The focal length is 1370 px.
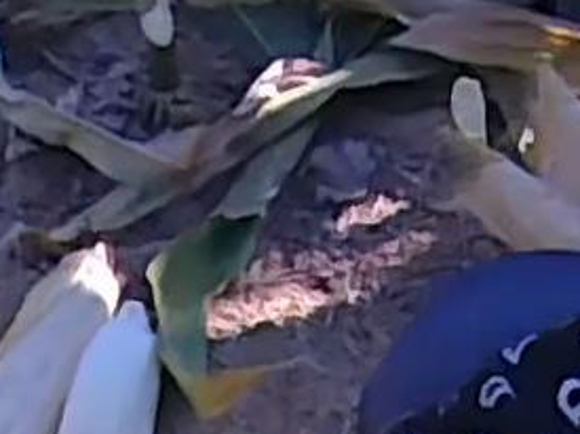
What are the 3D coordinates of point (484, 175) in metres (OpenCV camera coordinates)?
(0.143, -0.030, 1.010)

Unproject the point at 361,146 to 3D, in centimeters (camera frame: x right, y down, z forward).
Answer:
(6.7, -6.6, 128.0)

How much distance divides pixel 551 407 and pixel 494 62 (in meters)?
0.949

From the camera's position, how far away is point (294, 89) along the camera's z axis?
51.57 inches

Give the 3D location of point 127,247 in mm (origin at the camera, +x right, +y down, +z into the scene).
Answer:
(-140, 27, 1190)

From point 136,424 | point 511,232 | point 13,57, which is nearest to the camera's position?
point 136,424

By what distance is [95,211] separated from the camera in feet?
4.068

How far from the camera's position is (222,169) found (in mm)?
1253

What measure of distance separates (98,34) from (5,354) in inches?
22.54

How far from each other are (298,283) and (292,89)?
246 millimetres

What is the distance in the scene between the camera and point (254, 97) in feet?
4.229

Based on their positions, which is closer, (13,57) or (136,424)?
(136,424)

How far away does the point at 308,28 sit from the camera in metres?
1.395

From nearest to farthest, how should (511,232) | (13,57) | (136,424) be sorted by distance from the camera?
(136,424), (511,232), (13,57)

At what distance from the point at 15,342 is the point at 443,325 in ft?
1.840

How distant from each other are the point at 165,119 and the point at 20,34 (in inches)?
9.00

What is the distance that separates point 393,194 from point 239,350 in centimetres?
25.5

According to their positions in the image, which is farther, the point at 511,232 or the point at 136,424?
the point at 511,232

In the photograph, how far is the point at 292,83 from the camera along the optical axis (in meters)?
1.315

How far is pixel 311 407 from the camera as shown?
3.183 feet

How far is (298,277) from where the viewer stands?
114.5cm

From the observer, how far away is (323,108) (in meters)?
1.301
